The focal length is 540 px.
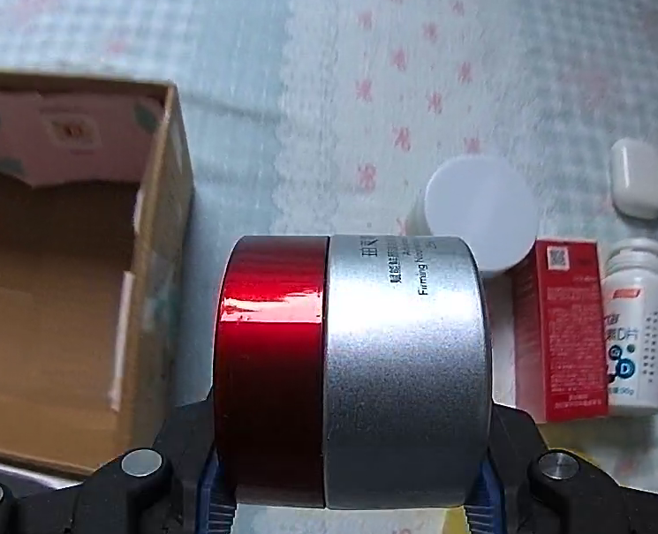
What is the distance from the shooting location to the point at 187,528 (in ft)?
0.232

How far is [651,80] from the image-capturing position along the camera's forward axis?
0.367 metres

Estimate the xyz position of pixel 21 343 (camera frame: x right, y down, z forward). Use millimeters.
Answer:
(-170, 45, 266)

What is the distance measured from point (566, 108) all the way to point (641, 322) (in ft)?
0.545

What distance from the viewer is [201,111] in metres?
0.317

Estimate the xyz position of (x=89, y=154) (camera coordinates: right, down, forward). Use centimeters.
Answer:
(-12.8, -5.8, 26.6)

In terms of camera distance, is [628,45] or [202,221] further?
[628,45]

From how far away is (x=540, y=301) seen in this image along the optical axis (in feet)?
0.897

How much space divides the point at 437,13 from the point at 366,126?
0.116 meters

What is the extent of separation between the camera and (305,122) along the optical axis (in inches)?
12.74

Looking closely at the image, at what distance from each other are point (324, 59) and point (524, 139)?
0.143 metres

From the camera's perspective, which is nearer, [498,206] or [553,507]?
[553,507]

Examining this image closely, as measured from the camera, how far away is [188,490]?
0.256 ft

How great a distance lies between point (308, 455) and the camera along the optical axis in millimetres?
87

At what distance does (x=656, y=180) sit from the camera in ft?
1.065

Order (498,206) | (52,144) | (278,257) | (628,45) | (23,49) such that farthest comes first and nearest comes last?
(628,45)
(23,49)
(498,206)
(52,144)
(278,257)

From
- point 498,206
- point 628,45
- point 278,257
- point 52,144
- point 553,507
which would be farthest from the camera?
point 628,45

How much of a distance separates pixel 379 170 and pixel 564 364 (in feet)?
0.509

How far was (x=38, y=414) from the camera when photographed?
22.9cm

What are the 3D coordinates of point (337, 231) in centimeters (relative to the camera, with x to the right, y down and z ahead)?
(0.5, -2.0, 30.9)

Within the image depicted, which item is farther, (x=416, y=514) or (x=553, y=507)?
(x=416, y=514)

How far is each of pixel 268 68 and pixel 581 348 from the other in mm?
252

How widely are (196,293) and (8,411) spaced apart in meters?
0.121
